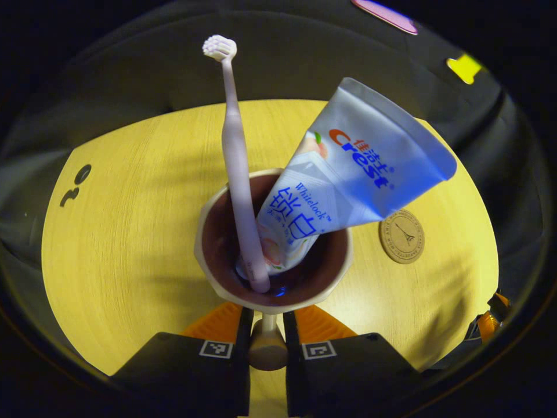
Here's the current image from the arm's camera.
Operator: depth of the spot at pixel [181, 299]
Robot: 0.146 meters.
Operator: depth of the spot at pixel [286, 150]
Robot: 0.241 meters.
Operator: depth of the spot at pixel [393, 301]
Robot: 0.166 meters.
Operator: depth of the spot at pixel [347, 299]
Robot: 0.165 meters.
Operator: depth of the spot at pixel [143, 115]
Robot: 0.243 meters.
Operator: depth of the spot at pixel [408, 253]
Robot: 0.193 meters.
